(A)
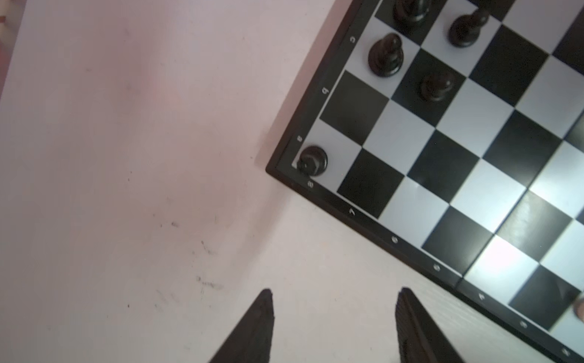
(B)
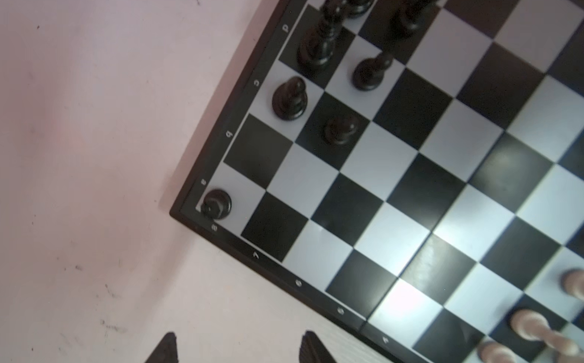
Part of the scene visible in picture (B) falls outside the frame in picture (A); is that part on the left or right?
Right
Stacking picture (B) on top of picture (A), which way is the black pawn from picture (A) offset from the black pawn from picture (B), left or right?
Right
